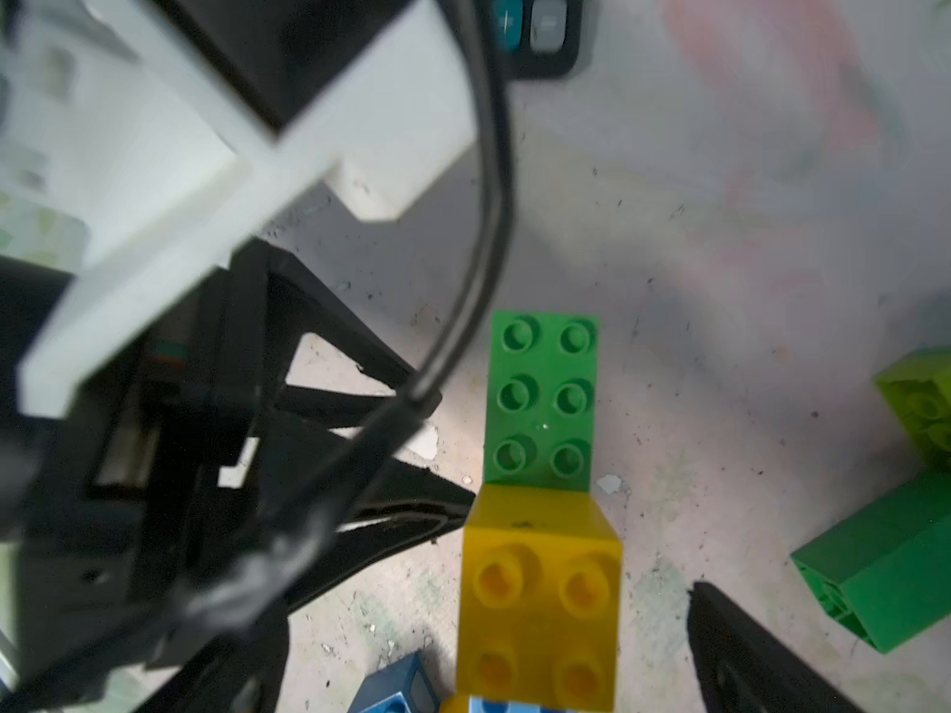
Prompt: If a robot mixed up left and right and fetched what it thought was the left one of the low green brick at <950, 402> and the blue brick at <396, 695> in this image, which would it bring, the low green brick at <950, 402> or the blue brick at <396, 695>?
Response: the low green brick

Prompt: To drag the low green brick at <950, 402> away from the calculator at <538, 21>, should I pull it leftward in the picture?
Response: no

Prompt: A graduated filter darkens the photo progressively toward its bottom edge. Which of the low green brick at <950, 402> or the calculator at <538, 21> gets darkened more?
Response: the low green brick

Prompt: Using the usual image convention with the origin at the top-left corner, which has a smaller row index: the blue brick at <396, 695> or the low green brick at <950, 402>?
Response: the low green brick

Prompt: In standard image coordinates, where y grows downward, which of the calculator at <538, 21> or the blue brick at <396, 695> has the larger y value?
Response: the blue brick

